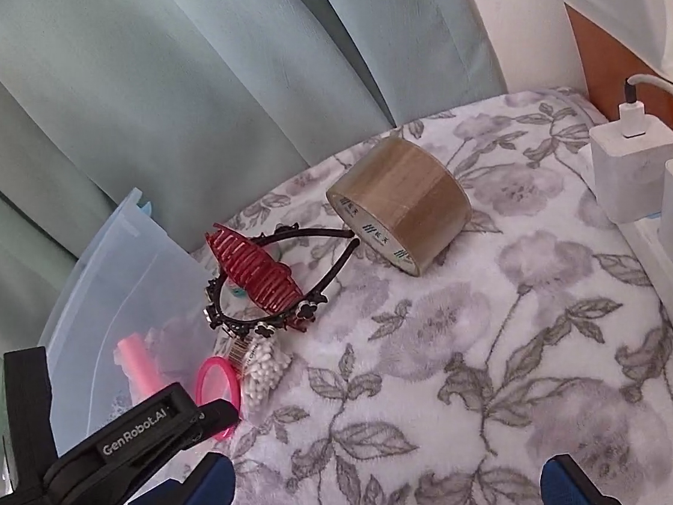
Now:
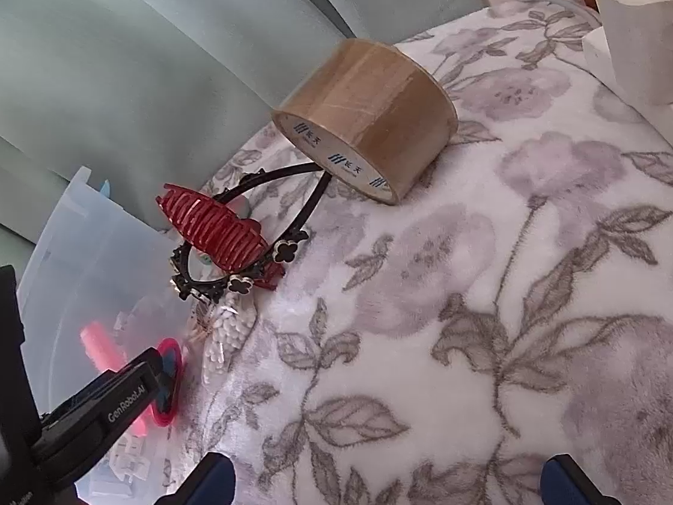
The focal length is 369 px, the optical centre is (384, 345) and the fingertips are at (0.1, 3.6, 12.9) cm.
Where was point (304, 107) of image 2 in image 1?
[356, 195]
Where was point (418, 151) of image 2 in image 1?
[438, 238]
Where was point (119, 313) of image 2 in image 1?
[150, 328]
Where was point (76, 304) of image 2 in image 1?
[119, 319]
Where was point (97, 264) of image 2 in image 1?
[141, 283]
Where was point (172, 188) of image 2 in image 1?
[220, 228]
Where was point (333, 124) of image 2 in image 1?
[377, 212]
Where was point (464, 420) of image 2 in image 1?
[458, 443]
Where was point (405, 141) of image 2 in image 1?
[430, 231]
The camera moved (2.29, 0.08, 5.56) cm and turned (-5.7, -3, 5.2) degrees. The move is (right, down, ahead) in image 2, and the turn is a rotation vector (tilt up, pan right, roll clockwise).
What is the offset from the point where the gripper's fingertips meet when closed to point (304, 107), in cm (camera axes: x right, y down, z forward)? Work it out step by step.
Same point in image 1: (356, 195)
Lens distortion: too large to triangulate
Depth by eye ≈ 13.7 cm
Right of the camera ≈ -3.6 cm
Down from the camera ≈ -10.7 cm
From the fingertips = (right, down, depth) - fingertips = (-3.6, -10.7, 13.7) - (0.1, 3.6, 12.9) = (-3.7, -14.3, 0.8) cm
Would the fingertips close on that exact spot? no
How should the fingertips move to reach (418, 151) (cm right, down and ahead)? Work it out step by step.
Same point in image 1: (438, 238)
Lens distortion: too large to triangulate
Depth by eye ≈ 15.9 cm
Right of the camera ≈ 1.6 cm
Down from the camera ≈ -9.3 cm
From the fingertips = (right, down, depth) - fingertips = (1.6, -9.3, 15.9) - (0.1, 3.6, 12.9) = (1.5, -12.9, 3.0) cm
Would the fingertips close on that exact spot? no
